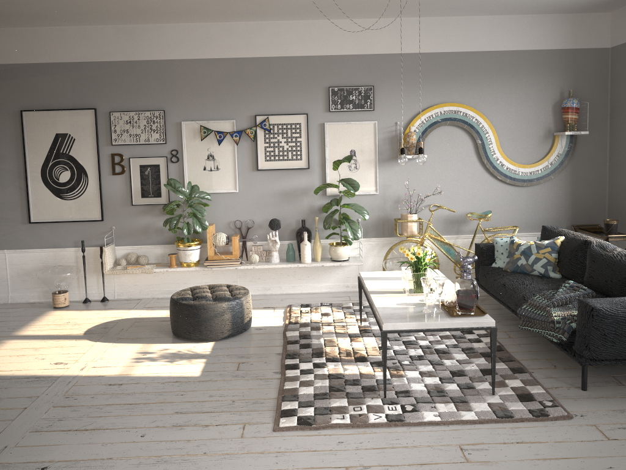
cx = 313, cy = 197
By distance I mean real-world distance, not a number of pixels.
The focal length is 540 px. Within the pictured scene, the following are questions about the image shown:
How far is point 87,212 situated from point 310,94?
9.14 ft

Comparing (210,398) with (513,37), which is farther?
(513,37)

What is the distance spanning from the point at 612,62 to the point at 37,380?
20.6ft

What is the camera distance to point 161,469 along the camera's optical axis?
2.78 meters

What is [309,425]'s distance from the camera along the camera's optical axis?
3.13 metres

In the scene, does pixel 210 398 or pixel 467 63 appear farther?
pixel 467 63

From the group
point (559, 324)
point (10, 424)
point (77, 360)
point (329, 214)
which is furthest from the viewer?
point (329, 214)

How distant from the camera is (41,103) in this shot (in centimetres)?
588

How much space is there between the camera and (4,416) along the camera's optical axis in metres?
3.40

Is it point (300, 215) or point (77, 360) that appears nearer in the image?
point (77, 360)

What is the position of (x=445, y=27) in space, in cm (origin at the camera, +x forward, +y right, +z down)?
(590, 145, -185)

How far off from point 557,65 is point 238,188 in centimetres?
377

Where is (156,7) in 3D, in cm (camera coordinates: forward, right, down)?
(517, -149, -182)

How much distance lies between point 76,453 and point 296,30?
14.7 ft

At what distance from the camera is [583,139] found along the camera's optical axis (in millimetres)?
6033

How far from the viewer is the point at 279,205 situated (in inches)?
238

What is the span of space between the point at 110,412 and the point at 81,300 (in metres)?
2.97

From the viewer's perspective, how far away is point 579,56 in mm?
5951

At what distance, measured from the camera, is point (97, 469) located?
279 centimetres

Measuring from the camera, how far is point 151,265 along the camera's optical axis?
584cm

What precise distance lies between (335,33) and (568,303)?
3589 millimetres

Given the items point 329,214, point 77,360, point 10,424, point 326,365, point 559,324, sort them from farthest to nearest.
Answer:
point 329,214 > point 77,360 > point 326,365 > point 559,324 > point 10,424

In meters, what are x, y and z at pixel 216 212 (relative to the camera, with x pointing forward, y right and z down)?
(6.03, -1.08, 0.16)
